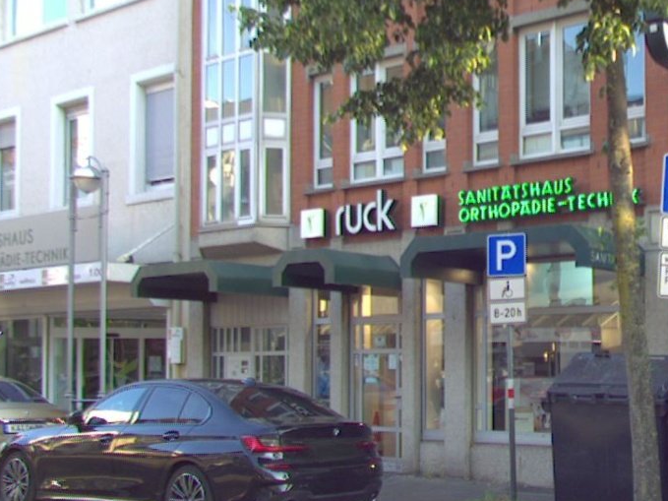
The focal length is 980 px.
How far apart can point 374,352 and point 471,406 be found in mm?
3354

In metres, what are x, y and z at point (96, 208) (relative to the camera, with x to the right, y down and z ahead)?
(-4.13, -0.70, 19.03)

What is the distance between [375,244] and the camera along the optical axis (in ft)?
45.8

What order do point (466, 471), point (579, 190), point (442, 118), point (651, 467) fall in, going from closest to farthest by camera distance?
point (651, 467) < point (442, 118) < point (579, 190) < point (466, 471)

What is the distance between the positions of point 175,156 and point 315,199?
10.9 feet

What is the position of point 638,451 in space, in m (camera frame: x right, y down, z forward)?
(2.60, 1.67, 8.04)

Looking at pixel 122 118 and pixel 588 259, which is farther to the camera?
pixel 122 118

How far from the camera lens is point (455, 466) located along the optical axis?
12646 millimetres

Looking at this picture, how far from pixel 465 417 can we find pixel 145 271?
5.52 metres

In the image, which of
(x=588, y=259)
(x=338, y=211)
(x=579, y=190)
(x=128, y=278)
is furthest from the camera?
(x=128, y=278)

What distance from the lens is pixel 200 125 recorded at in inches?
667

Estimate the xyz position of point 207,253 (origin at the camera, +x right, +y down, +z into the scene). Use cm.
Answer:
(-191, 7, 1621)

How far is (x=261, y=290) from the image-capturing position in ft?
48.6

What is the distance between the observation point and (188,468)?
934 centimetres

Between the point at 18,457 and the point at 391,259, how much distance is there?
205 inches

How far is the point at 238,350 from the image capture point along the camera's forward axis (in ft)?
52.7

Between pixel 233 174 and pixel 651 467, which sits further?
pixel 233 174

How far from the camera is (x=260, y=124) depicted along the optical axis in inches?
609

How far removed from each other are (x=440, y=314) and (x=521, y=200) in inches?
90.6

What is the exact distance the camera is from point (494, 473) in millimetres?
12259

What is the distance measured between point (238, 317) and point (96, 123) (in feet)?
17.1

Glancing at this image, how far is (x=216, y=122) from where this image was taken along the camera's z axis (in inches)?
632

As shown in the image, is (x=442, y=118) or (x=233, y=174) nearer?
(x=442, y=118)
